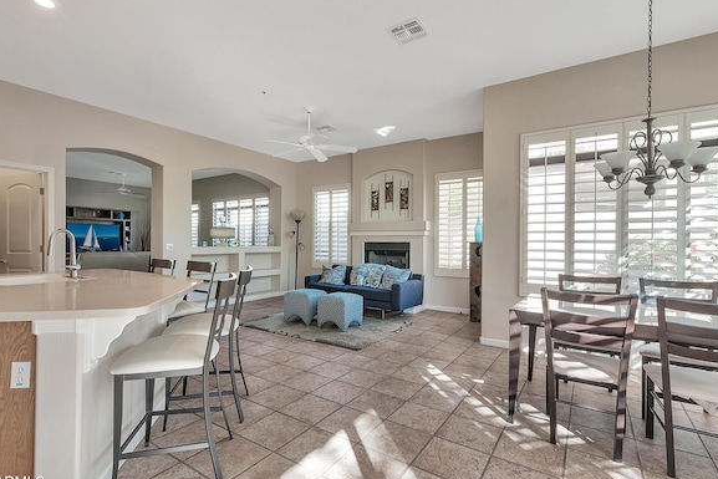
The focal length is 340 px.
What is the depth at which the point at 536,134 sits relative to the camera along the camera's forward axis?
3.93 m

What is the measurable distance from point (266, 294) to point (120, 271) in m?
4.36

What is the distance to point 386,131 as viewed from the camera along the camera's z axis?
5918 millimetres

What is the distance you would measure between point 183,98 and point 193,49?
4.46ft

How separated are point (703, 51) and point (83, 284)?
5530 mm

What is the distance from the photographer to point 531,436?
227cm

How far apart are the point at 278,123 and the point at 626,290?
16.6ft

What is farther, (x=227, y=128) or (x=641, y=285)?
(x=227, y=128)

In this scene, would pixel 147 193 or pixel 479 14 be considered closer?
pixel 479 14

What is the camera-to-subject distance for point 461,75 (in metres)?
3.95

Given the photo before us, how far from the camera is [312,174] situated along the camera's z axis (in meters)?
7.96

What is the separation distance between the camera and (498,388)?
298 cm

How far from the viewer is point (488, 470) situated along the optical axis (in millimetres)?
1914

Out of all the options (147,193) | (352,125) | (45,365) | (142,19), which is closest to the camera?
(45,365)

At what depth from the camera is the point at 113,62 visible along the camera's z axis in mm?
3587

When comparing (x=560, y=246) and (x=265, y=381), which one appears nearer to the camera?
(x=265, y=381)

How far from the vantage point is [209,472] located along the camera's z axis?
1862mm

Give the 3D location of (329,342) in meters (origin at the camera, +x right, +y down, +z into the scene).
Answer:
(-0.37, 1.27, 4.24)

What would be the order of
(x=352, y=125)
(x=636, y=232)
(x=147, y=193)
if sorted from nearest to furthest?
(x=636, y=232) → (x=352, y=125) → (x=147, y=193)

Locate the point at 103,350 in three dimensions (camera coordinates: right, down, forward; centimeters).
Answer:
(-114, 49, 151)

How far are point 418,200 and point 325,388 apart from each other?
426 centimetres

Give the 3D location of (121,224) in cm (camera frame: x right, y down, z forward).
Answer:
(-736, -46, 1053)

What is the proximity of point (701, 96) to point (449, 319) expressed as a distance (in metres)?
3.96
